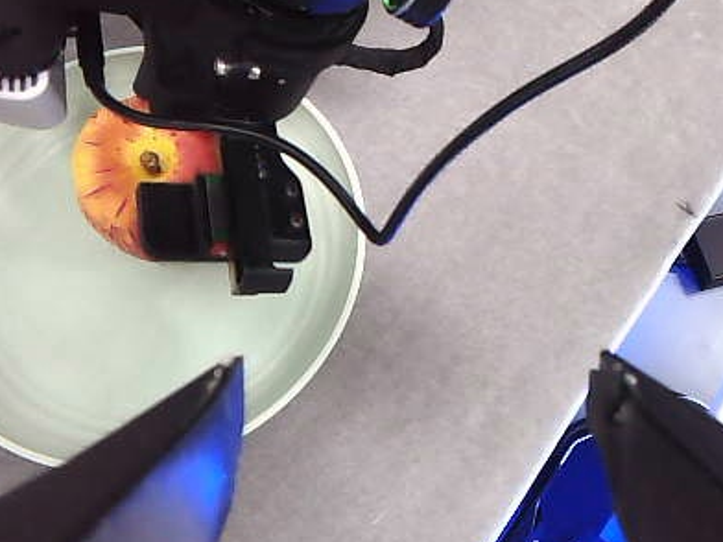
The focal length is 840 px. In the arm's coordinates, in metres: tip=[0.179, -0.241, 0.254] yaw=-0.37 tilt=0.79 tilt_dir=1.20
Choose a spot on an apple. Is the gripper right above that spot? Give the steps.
Apple: pixel (131, 161)
Going straight down, the gripper lands at: (420, 521)
Offset right in the image ≈ -0.117 m
Offset up in the image ≈ 0.132 m
Image right, in the arm's axes = (cos(yaw), sin(yaw)) = (cos(-0.37), sin(-0.37)) = (0.932, -0.362)
Image up, in the arm's axes = (-sin(yaw), cos(yaw)) = (0.362, 0.932)
Move = offset right · image right + offset up · image up = -0.117 · (0.932, -0.362) + 0.132 · (0.362, 0.932) = (-0.061, 0.165) m
Goal = tip + move = (0.179, -0.241) + (-0.061, 0.165) = (0.118, -0.076) m
Distance to move = √((-0.061)² + 0.165²) = 0.176 m
Lined up (within 0.02 m)? 0.176 ≥ 0.02, so no
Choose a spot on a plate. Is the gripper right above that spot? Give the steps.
Plate: pixel (19, 358)
Going straight down, the gripper lands at: (420, 521)
Offset right in the image ≈ -0.182 m
Offset up in the image ≈ 0.071 m
Image right, in the arm's axes = (cos(yaw), sin(yaw)) = (cos(-0.37), sin(-0.37)) = (0.932, -0.362)
Image up, in the arm's axes = (-sin(yaw), cos(yaw)) = (0.362, 0.932)
Move = offset right · image right + offset up · image up = -0.182 · (0.932, -0.362) + 0.071 · (0.362, 0.932) = (-0.144, 0.132) m
Goal = tip + move = (0.179, -0.241) + (-0.144, 0.132) = (0.035, -0.109) m
Distance to move = √((-0.144)² + 0.132²) = 0.195 m
Lined up (within 0.02 m)? 0.195 ≥ 0.02, so no
